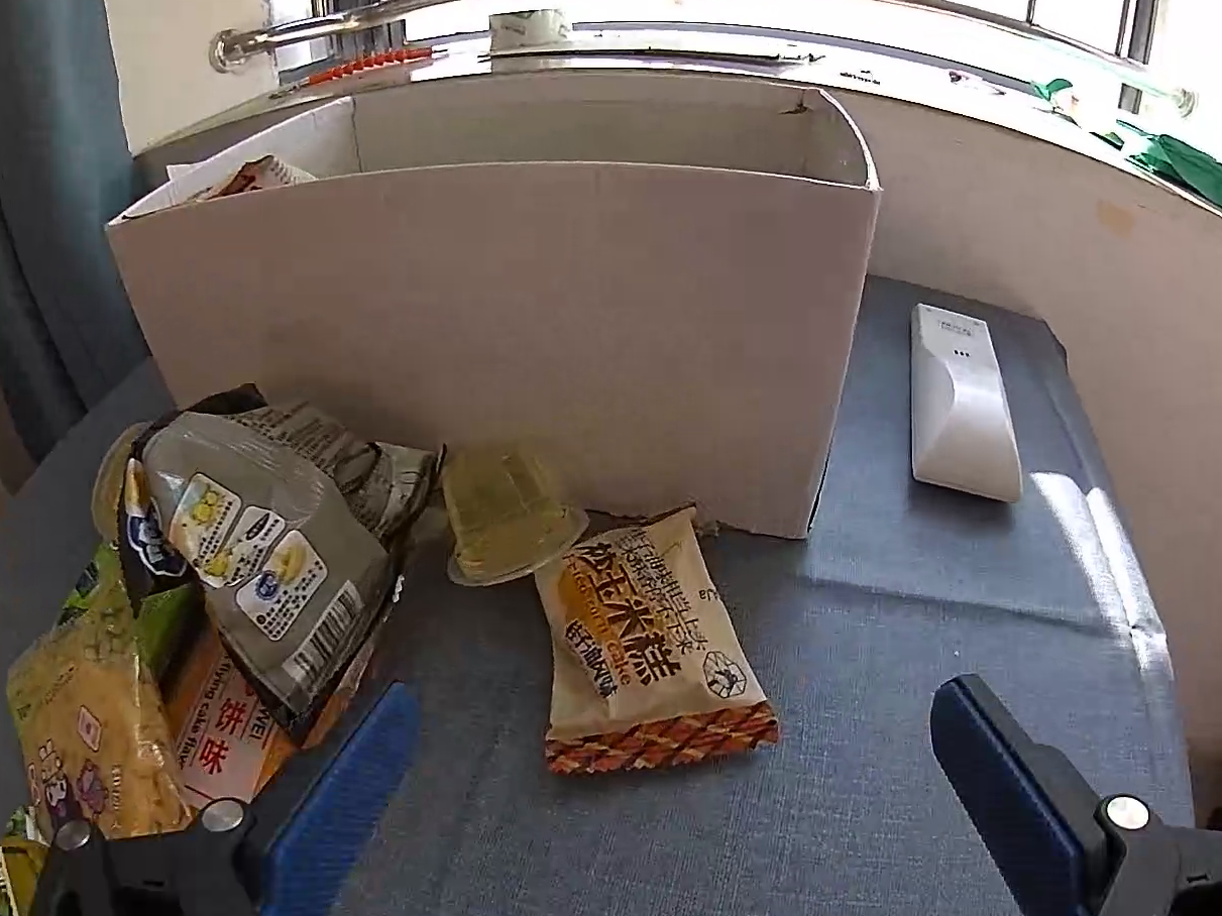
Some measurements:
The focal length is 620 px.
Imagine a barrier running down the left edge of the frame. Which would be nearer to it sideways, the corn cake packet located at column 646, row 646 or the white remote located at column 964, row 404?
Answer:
The corn cake packet.
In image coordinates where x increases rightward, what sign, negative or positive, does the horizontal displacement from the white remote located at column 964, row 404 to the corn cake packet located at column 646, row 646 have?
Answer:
Negative.
